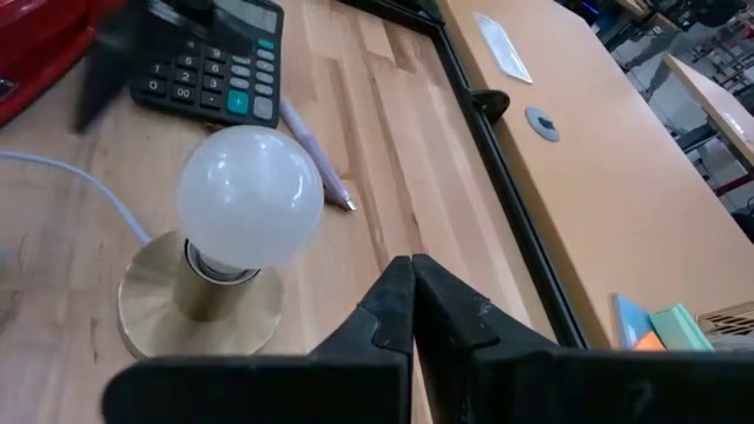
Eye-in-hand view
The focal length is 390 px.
Moving at the same steady speed straight from the camera, which could the gripper reach first, the black calculator or the lightbulb?
The lightbulb
If the image is covered over from the top downward, is the lightbulb hidden before the black calculator?
No
Trimming the image upward from its lower edge, which of the lightbulb or the black calculator is the first to be trimmed off?
The lightbulb
Towing the black calculator and the lightbulb away from the lens together, is the black calculator the trailing one?
No
